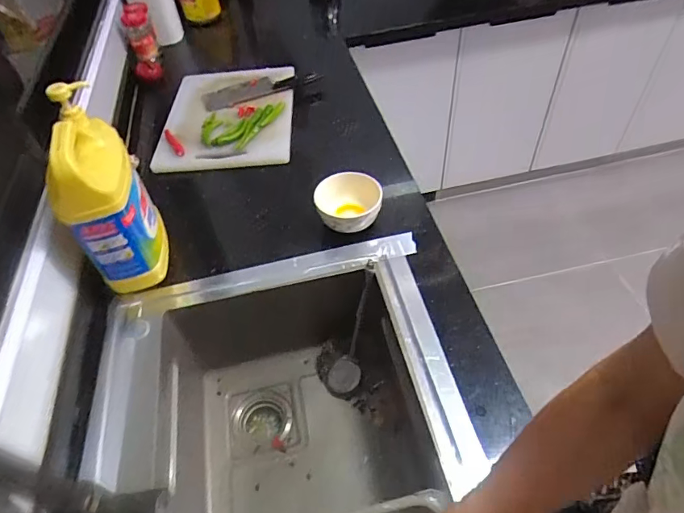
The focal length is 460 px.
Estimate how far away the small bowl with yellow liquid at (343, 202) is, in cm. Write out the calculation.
Edges: (312, 199), (383, 199)
Actual size: about 12.8 cm
Apparent size = 383 - 312 = 71 px
Distance from the camera = focal length * actual size / apparent size = 460 * 12.8 / 71 = 82.9 cm
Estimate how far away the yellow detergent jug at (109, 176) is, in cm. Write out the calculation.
Edges: (48, 85), (148, 289)
Actual size: about 34.7 cm
Apparent size = sqrt((148 - 48)^2 + (289 - 85)^2) = 227 px
Distance from the camera = focal length * actual size / apparent size = 460 * 34.7 / 227 = 70.3 cm
